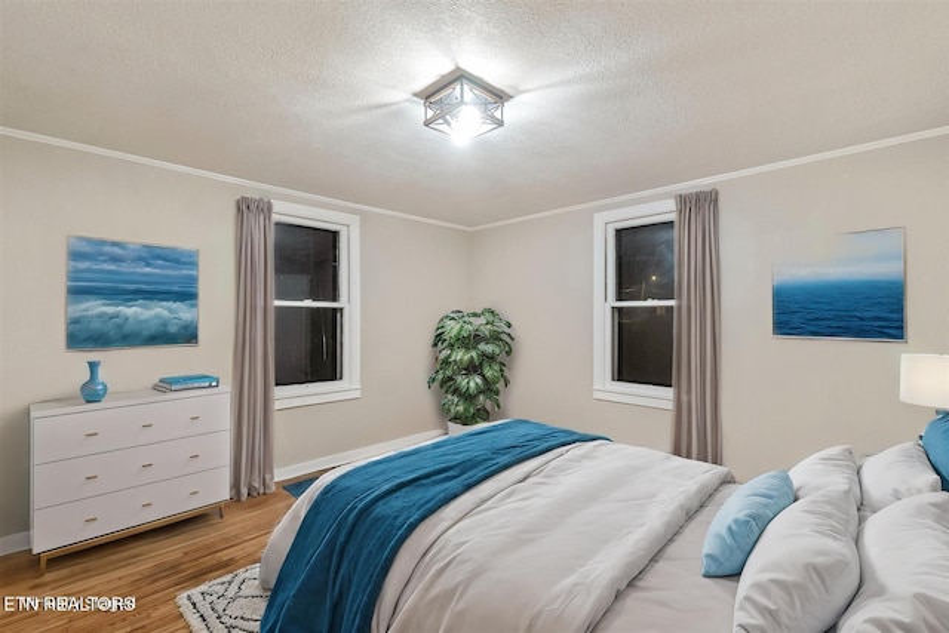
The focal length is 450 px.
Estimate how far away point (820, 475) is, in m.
1.679
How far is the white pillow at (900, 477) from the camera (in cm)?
157.7
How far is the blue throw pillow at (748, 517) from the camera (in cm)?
135.4
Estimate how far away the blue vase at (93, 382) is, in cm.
268.4
